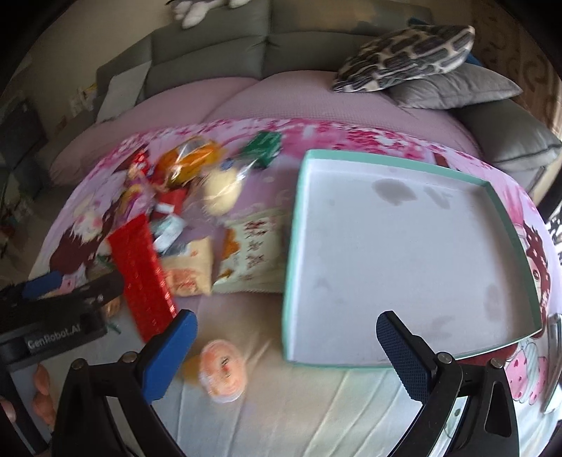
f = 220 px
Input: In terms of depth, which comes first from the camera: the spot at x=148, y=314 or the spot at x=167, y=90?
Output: the spot at x=148, y=314
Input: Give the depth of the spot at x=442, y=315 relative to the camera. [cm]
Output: 15.4 centimetres
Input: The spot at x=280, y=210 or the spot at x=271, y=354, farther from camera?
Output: the spot at x=280, y=210
